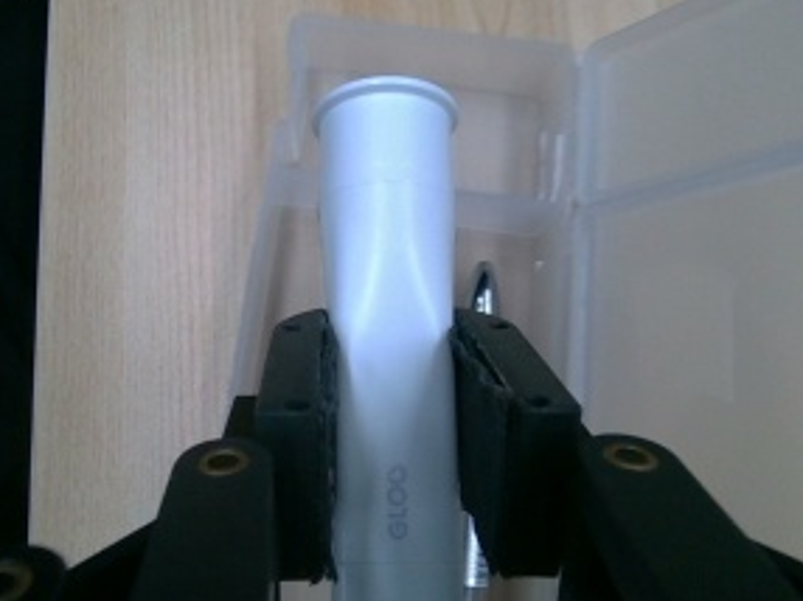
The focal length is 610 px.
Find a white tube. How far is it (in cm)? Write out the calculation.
Position in the image: (386, 113)
Edges: (340, 363), (450, 361)
Size in pixels = sqrt((450 - 340)**2 + (363 - 361)**2) = 110 px
True size ~ 1.5 cm
Depth = focal length * true size / size in pixels = 610 * 1.5 / 110 = 8.3 cm
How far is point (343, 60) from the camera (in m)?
0.167
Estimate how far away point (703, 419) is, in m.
0.149
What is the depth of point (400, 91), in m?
0.092
